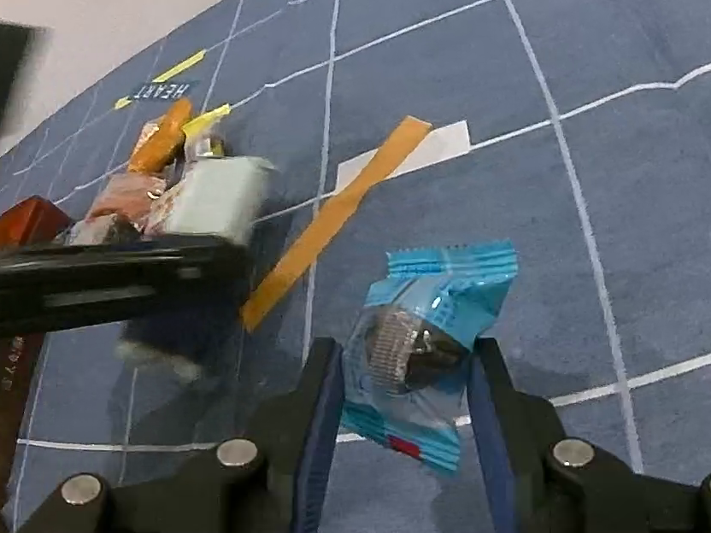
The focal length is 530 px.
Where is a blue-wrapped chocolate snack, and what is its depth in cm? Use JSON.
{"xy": [426, 349], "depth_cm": 11.0}
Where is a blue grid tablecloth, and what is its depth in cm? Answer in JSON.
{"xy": [710, 220], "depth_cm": 17.4}
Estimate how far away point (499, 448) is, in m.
0.084
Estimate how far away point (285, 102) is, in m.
0.349
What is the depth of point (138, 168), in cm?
35.9
